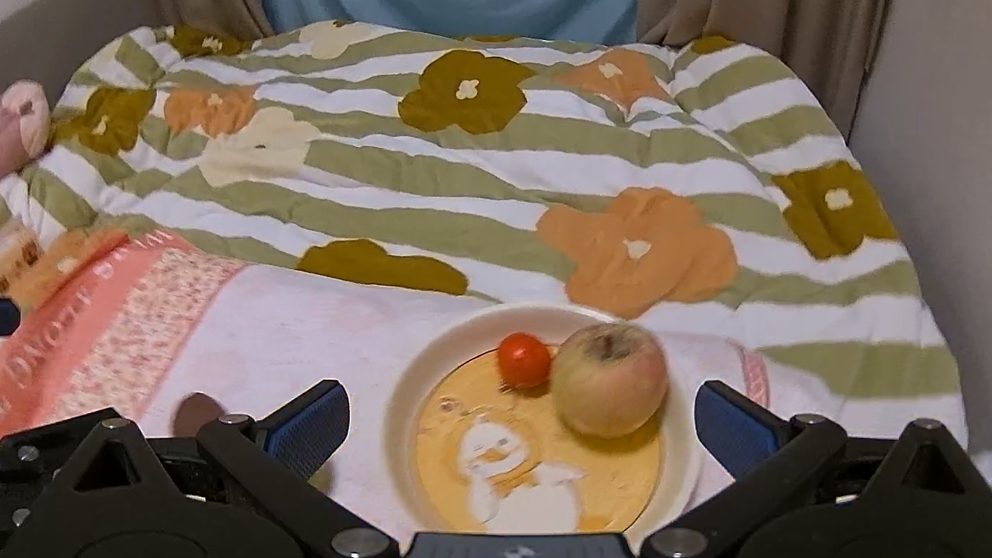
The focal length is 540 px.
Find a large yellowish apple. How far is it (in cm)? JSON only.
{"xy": [608, 375], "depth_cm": 30.1}
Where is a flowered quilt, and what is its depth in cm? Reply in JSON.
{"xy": [684, 191], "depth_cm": 79.0}
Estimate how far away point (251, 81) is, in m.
1.104
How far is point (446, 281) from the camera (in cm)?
68.8
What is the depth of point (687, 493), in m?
0.277
